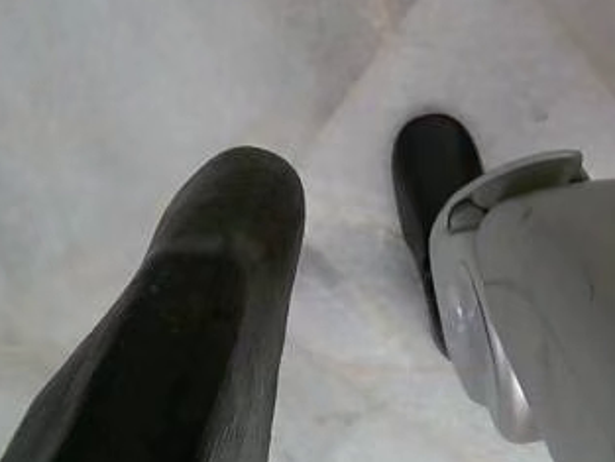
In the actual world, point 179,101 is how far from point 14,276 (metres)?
0.202
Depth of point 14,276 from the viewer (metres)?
0.695
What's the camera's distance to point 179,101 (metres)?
0.650
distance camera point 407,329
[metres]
0.654
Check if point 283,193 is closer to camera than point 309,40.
Yes
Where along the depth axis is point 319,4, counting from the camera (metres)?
0.621
